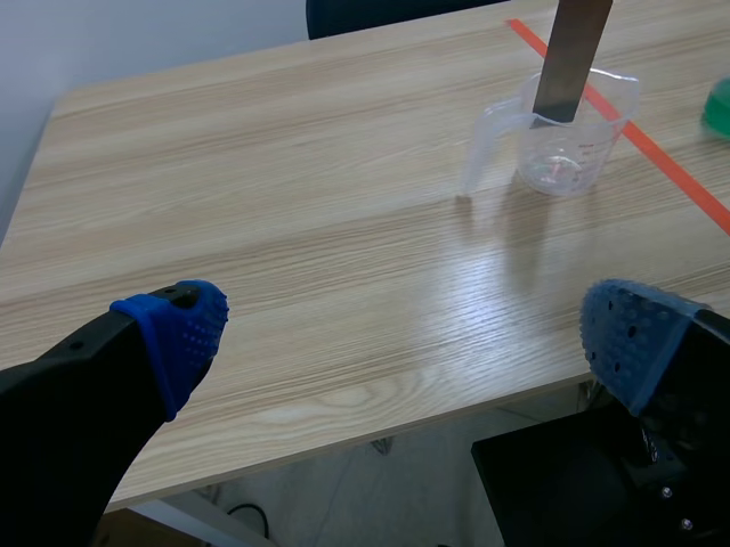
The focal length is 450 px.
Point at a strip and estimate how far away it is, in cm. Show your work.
Position in the image: (569, 51)
Edges: (545, 55), (590, 69)
Size in the image = sqrt((590 - 545)^2 + (69 - 55)^2) = 47 px
Physical size: about 3.8 cm
Distance = focal length * physical size / size in the image = 450 * 3.8 / 47 = 36.4 cm
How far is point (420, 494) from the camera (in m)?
0.97
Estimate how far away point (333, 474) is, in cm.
101.4
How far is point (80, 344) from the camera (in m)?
0.08
